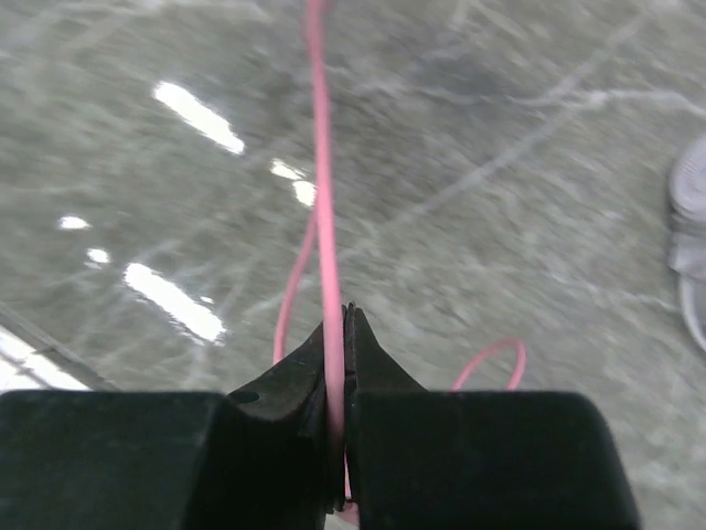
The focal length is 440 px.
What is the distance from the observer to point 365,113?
0.360 metres

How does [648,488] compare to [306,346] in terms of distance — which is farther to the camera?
[648,488]

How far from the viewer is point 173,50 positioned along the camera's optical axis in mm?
349

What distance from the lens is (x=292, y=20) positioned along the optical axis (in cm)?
35.8

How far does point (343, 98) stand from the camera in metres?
0.359

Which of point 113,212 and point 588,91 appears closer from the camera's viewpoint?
point 113,212

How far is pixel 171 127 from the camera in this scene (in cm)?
34.6

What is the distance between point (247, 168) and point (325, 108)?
3.17 inches

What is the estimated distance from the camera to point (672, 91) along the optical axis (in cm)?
38.5

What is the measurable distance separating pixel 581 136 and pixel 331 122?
21.8 cm

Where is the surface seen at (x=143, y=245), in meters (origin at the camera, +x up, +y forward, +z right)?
(0.013, 0.341, -0.172)

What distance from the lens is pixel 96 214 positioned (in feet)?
1.112

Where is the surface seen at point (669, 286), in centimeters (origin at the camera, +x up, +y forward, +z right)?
(-2.1, 37.9, 27.2)

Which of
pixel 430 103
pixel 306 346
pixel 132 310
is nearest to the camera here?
pixel 306 346

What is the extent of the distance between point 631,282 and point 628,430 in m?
0.128

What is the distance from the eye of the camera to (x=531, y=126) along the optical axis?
37.3cm

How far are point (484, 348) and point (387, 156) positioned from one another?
0.179m

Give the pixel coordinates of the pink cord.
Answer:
(321, 166)
